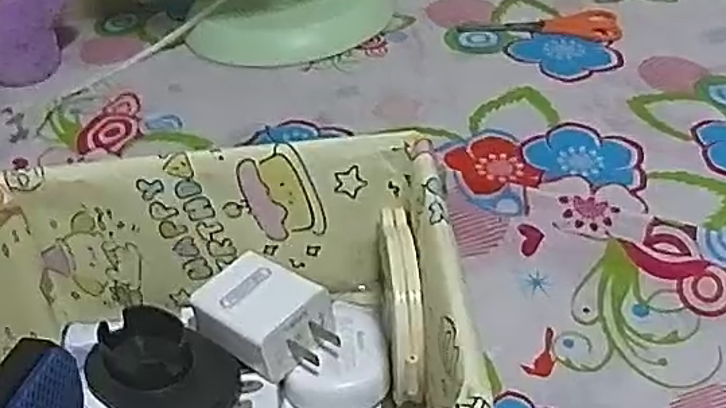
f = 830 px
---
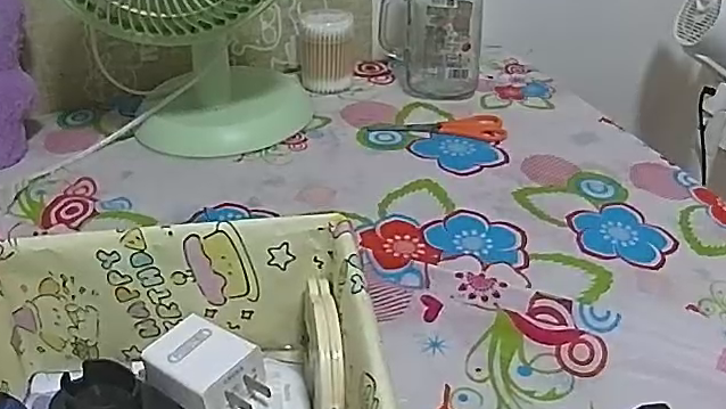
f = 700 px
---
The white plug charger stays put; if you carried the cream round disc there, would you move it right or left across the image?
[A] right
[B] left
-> [B] left
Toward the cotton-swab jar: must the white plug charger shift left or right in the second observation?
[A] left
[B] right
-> [B] right
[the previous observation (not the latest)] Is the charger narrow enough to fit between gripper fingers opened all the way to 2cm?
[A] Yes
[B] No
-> [B] No
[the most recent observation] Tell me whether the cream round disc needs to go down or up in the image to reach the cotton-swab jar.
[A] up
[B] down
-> [A] up
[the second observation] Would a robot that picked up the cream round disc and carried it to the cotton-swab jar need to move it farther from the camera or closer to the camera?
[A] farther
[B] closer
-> [A] farther
